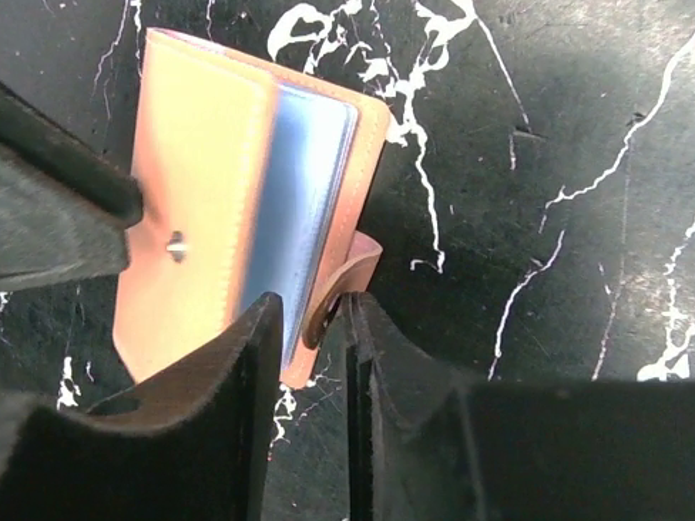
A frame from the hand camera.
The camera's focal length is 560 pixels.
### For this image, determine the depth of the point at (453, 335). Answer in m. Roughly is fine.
0.18 metres.

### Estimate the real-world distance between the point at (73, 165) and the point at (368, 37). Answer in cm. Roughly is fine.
9 centimetres.

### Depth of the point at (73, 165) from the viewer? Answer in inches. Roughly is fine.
6 inches.

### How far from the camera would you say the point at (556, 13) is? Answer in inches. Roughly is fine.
6 inches.

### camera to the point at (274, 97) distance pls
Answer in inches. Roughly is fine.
5 inches.

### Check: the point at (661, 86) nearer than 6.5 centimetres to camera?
No.

